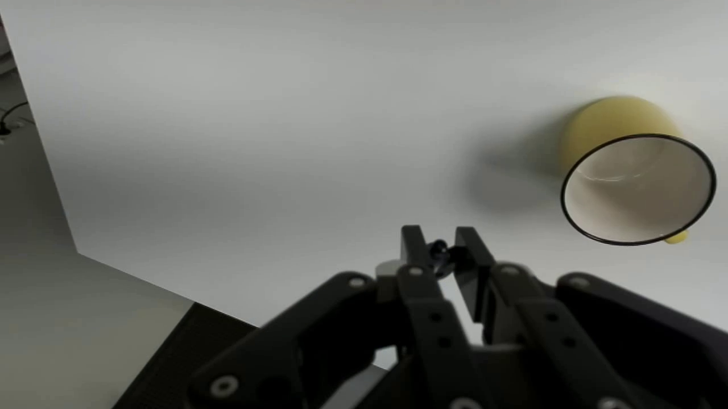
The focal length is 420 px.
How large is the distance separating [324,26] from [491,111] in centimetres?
17.1

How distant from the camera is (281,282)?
2.084 ft

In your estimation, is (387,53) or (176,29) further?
(176,29)

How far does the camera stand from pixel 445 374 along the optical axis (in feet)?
0.253

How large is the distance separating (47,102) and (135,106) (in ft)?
0.472

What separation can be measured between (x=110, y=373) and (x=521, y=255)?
82.4 centimetres

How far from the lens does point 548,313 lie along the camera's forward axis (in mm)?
99

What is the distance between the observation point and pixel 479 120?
39.4 centimetres

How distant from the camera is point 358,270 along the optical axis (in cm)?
57.0

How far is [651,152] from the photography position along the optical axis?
0.353 metres

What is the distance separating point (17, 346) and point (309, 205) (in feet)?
2.334

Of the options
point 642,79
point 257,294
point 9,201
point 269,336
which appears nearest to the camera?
point 269,336

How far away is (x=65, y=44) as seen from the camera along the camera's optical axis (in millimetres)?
479

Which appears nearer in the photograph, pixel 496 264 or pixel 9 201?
pixel 496 264

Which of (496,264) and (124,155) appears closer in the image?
(496,264)

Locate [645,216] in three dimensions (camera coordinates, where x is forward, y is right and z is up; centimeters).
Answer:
(33.2, 22.2, -0.8)

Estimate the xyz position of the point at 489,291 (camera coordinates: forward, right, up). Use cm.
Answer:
(12.4, 3.7, -2.5)

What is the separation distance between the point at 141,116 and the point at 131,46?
8.8 centimetres

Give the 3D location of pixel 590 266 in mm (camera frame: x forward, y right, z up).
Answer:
(461, 247, -66)

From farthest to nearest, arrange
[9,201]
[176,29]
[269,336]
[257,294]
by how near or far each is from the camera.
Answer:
[9,201]
[257,294]
[176,29]
[269,336]

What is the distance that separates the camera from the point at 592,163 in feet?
1.250

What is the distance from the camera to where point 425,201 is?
1.539 ft

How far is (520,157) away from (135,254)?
627 millimetres
